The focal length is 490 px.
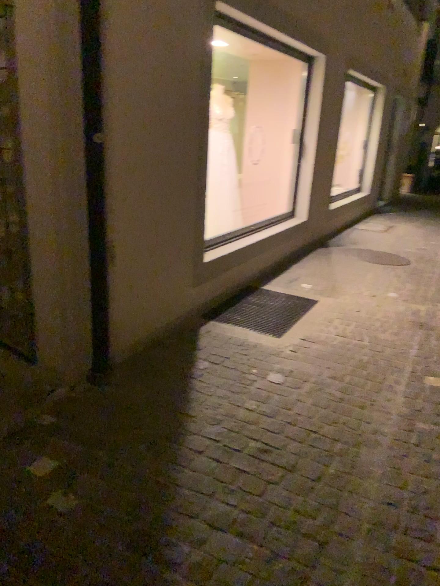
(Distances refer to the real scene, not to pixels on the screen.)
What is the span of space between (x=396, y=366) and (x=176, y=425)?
1468mm

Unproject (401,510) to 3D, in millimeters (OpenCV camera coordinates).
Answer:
(685, 844, 1835)

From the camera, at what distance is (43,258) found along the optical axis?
2545 mm

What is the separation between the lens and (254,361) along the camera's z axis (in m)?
2.94

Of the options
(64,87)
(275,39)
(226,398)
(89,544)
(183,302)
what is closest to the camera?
(89,544)

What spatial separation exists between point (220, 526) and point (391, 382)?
4.83 ft

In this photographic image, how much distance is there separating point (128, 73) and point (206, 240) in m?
1.36

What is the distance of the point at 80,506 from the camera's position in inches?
68.9

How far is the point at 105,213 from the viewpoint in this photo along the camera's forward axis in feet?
7.75

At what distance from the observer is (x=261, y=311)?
147 inches

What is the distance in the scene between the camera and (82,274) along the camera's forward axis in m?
2.35

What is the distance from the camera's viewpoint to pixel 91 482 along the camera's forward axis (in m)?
1.87

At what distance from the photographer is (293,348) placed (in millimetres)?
3148

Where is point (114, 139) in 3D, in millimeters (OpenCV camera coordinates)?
(-510, -718, 2377)

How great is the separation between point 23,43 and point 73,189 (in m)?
0.73

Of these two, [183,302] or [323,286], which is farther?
[323,286]

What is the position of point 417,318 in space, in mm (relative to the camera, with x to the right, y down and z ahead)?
(1514, 242, 3727)

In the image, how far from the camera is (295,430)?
7.51 ft

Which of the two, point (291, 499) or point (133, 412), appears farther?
point (133, 412)

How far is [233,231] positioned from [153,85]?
172cm

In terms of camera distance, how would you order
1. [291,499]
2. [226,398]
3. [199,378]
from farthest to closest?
[199,378]
[226,398]
[291,499]

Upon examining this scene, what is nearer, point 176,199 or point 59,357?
point 59,357

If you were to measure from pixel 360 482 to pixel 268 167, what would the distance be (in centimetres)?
328
